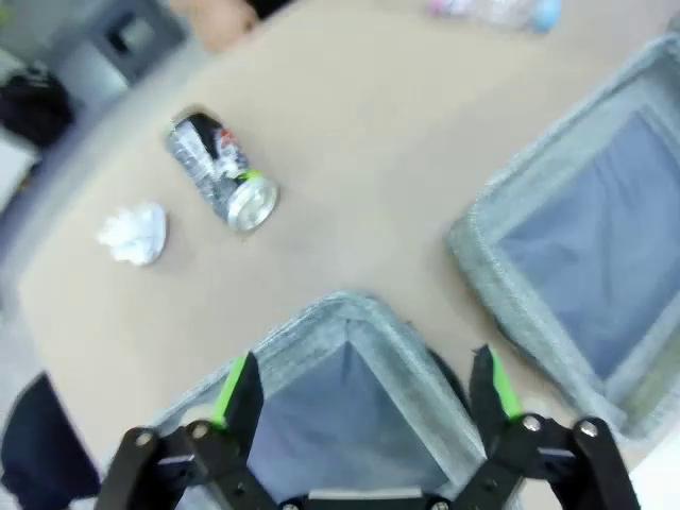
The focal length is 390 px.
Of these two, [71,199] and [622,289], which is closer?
[622,289]

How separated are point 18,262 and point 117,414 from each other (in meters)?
1.963

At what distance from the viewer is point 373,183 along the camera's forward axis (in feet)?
1.040

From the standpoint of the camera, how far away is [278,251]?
1.070 feet

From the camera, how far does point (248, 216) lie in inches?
12.18

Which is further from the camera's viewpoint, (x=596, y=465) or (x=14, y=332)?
(x=14, y=332)

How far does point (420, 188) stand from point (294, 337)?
6.13 inches

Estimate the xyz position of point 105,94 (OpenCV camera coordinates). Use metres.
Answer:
(-1.222, -0.866, 1.580)

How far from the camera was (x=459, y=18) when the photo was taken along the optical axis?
31.4 cm

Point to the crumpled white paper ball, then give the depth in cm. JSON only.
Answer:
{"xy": [134, 233], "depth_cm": 32.6}

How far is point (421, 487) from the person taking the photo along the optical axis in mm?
283

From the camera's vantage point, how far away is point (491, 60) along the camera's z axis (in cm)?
30.6

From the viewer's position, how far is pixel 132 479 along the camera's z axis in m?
0.073

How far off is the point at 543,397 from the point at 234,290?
28.3 cm

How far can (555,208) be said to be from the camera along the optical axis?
28.3 cm

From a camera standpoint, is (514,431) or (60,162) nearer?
(514,431)

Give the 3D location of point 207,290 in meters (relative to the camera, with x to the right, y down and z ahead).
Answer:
(-0.123, 0.025, 0.335)
